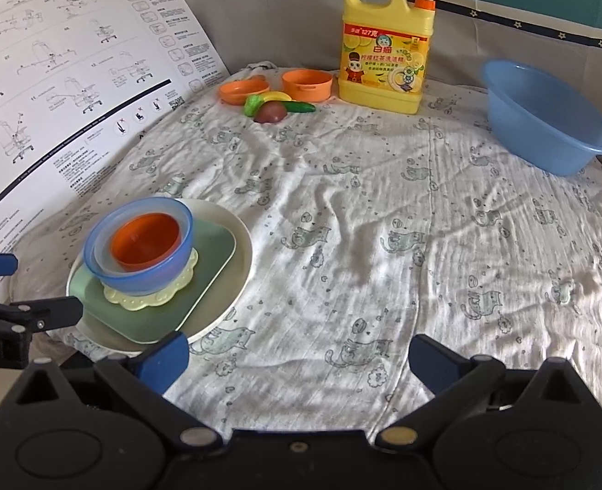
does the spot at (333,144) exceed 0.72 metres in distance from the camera no
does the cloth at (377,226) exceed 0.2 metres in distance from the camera yes
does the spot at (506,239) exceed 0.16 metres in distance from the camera yes
